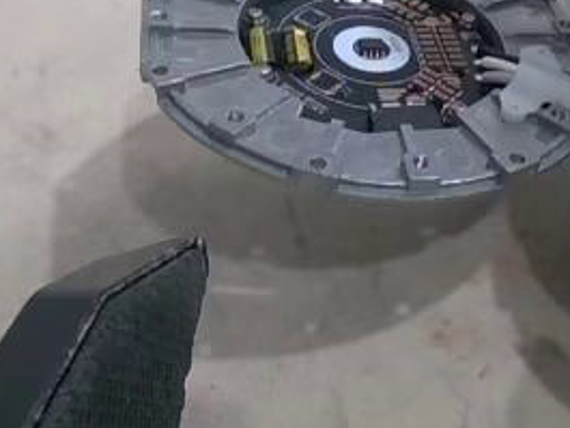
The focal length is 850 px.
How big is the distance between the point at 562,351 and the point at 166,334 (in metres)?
0.086

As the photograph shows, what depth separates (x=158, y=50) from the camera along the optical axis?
15.8 centimetres

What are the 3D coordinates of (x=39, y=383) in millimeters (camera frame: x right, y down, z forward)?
(-19, 13, 69)

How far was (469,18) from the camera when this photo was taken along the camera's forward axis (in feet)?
0.564

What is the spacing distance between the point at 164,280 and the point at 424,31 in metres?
0.098

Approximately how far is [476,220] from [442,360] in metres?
0.036

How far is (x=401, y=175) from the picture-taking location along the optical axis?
0.468ft

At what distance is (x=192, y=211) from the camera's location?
0.635 ft

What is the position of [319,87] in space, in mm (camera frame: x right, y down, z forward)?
(7, -23, 156)

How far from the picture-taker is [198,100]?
15.0cm

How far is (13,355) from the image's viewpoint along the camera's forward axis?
0.073 meters

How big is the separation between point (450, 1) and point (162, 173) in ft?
0.258

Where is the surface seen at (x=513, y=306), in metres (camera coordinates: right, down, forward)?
(0.044, 0.018, 0.160)

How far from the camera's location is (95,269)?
8.9cm

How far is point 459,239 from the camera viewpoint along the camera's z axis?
0.174 m

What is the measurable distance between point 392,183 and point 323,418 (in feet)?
0.142

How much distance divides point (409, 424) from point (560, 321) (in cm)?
3.5

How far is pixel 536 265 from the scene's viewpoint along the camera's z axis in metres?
0.165
